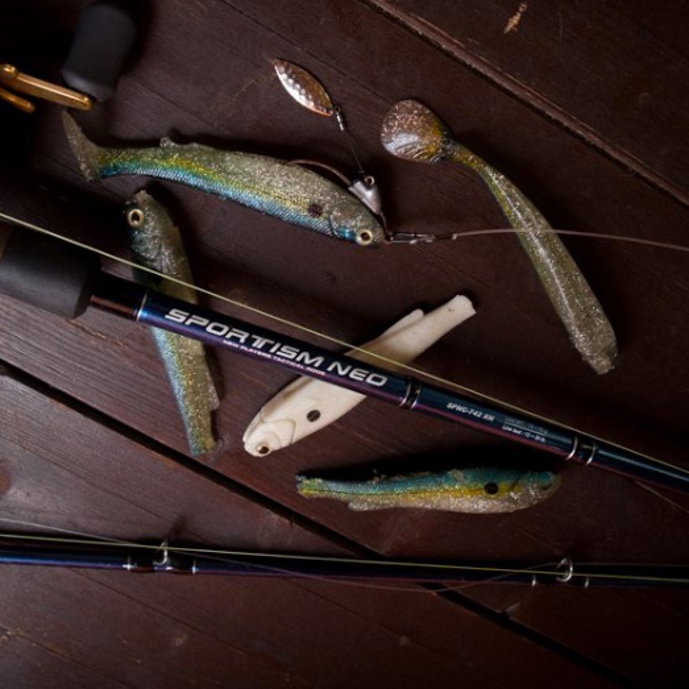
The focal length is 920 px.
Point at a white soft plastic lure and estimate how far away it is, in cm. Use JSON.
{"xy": [335, 399], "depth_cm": 38.1}
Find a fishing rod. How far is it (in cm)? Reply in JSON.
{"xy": [141, 303], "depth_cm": 33.8}
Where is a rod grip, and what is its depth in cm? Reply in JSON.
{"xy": [37, 270], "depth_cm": 32.1}
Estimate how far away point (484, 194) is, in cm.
37.8
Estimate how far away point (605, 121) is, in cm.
37.7
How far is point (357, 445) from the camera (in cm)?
40.0
